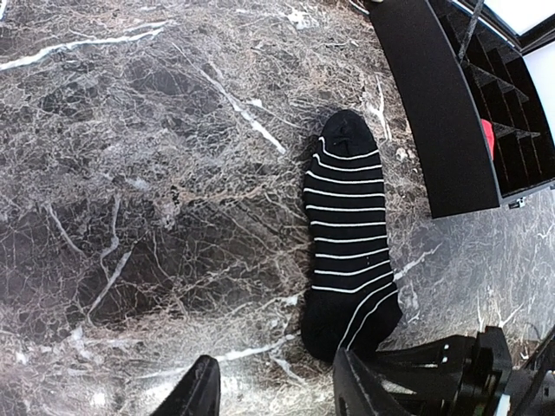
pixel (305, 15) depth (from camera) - 9.5 inches.
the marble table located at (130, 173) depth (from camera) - 6.5 inches.
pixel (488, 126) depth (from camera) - 9.3 inches.
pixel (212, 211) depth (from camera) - 7.1 inches.
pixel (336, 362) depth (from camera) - 3.4 inches.
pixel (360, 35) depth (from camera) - 10.6 inches.
